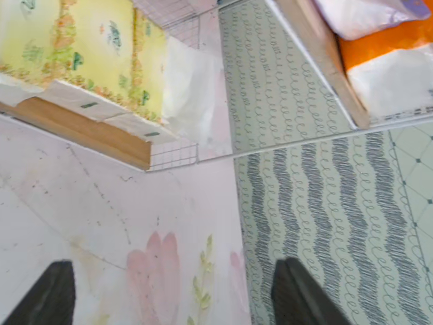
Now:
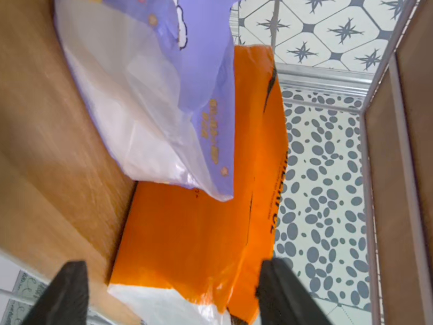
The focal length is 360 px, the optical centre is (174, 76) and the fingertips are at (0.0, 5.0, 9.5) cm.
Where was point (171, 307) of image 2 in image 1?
[396, 68]
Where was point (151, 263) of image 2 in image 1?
[372, 44]
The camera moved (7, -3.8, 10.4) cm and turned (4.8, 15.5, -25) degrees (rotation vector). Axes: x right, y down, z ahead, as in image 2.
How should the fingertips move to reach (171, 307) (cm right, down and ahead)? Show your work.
Match in image 1: (396, 68)
Lens distortion: small, but non-square pixels can throw off triangulation
Depth by eye ≈ 17.7 cm
Right of the camera ≈ -0.2 cm
Down from the camera ≈ 10.6 cm
From the fingertips = (right, down, depth) − fingertips = (-0.2, 10.6, 17.7) − (0.0, 5.0, 9.5) = (-0.2, 5.6, 8.2) cm
Between the fingers? no
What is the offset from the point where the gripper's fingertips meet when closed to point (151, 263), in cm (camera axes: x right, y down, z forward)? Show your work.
Match in image 1: (372, 44)
Lens distortion: small, but non-square pixels can throw off triangulation
Depth by eye ≈ 16.9 cm
Right of the camera ≈ -1.1 cm
Down from the camera ≈ 8.2 cm
From the fingertips = (right, down, depth) − fingertips = (-1.1, 8.2, 16.9) − (0.0, 5.0, 9.5) = (-1.1, 3.2, 7.4) cm
Between the fingers? no
